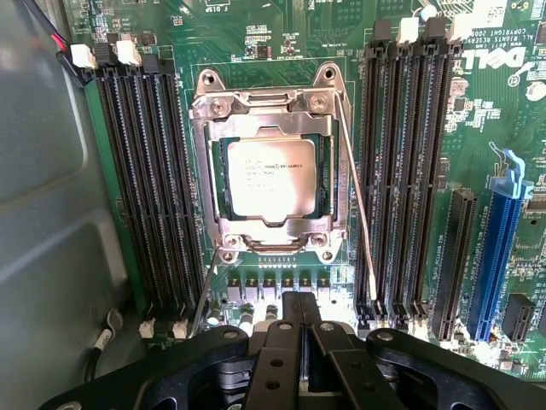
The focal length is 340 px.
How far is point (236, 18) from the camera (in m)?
0.149
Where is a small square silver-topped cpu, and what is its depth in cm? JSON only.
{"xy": [271, 172], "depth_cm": 16.6}
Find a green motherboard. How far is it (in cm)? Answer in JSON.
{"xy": [258, 43], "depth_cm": 15.2}
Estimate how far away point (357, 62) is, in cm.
15.2
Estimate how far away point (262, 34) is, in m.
0.151
